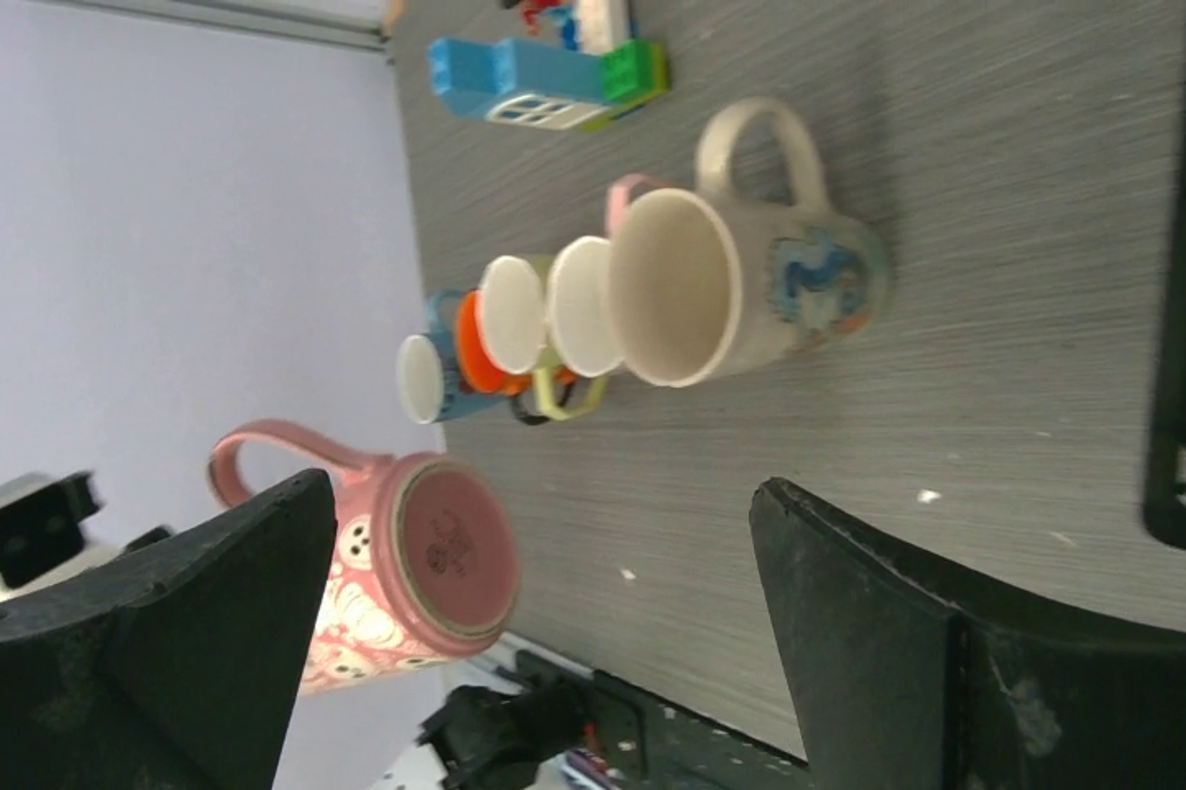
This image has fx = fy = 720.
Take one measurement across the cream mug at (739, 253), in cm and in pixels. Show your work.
Physical size: about 13.1 cm
Edges: (615, 334), (827, 197)
Size in pixels = sqrt((827 - 615)^2 + (334 - 197)^2) = 252 px
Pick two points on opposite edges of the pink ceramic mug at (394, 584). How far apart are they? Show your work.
Physical size: about 9.8 cm
Edges: (333, 441), (429, 665)
Size in pixels = sqrt((429 - 333)^2 + (665 - 441)^2) = 244 px
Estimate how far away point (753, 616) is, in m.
0.502
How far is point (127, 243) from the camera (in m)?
0.744
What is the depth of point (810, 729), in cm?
11.5
